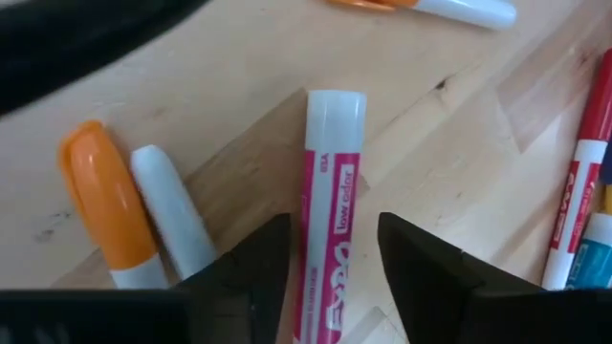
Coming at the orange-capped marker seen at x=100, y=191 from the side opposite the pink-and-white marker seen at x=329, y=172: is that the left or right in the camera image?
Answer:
Left
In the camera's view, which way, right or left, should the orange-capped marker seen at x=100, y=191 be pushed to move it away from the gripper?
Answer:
Left
